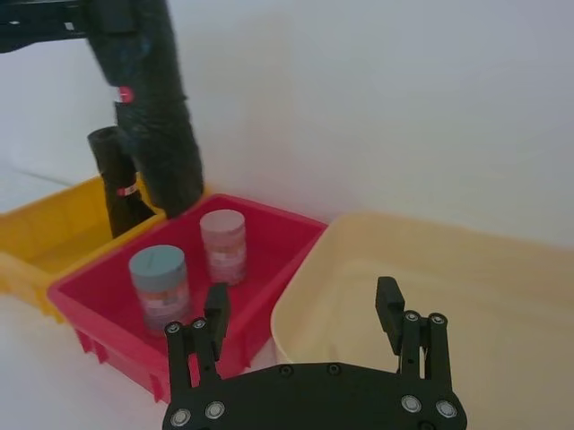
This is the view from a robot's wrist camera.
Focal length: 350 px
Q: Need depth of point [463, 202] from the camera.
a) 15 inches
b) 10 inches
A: a)
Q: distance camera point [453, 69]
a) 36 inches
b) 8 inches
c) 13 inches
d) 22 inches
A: c)
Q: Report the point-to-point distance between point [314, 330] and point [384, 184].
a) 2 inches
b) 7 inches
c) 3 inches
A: b)
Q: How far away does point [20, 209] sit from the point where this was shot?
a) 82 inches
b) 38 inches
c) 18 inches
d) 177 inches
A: c)
